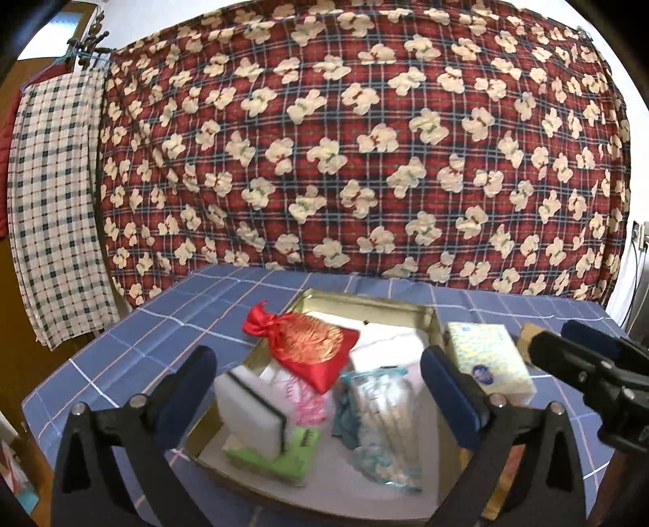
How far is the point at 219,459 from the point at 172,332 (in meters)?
0.239

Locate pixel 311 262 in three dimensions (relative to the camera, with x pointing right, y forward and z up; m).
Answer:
(-0.013, 0.554, 0.033)

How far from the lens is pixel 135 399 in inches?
2.38

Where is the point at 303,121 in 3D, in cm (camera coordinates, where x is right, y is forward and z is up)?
(-2.7, 41.3, 30.5)

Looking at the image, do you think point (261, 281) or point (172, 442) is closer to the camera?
point (172, 442)

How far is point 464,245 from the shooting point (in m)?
0.461

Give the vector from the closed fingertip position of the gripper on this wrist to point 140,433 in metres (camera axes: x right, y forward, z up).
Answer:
(-0.052, -0.083, -0.011)

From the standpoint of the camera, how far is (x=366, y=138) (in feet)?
1.340

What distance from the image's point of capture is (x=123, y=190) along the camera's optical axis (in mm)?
585

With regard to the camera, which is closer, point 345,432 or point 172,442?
point 172,442

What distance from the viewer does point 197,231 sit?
0.610 m

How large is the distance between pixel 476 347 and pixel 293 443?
21.4 centimetres

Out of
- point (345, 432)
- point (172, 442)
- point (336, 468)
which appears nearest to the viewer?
point (172, 442)

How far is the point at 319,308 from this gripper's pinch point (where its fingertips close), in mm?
247

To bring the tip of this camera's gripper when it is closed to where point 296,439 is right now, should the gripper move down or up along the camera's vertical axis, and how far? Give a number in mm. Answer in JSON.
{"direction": "down", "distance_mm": 93}

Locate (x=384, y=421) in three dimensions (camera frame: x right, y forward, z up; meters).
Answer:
(0.054, 0.169, -0.115)

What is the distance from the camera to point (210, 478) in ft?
0.471

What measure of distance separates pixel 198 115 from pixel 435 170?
21.35 inches

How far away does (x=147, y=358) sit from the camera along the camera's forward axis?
0.272m

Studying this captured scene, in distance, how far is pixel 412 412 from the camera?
0.582 feet

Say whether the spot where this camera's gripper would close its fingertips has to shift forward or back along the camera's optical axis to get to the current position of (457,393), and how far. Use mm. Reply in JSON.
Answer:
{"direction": "back", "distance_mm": 58}

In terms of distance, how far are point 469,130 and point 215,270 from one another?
0.648 meters

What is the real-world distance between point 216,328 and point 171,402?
0.310 meters

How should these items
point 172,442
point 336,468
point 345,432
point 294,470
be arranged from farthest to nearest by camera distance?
1. point 345,432
2. point 336,468
3. point 294,470
4. point 172,442

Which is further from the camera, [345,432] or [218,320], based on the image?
[218,320]

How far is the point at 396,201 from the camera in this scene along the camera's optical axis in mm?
450

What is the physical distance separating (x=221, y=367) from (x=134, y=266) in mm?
657
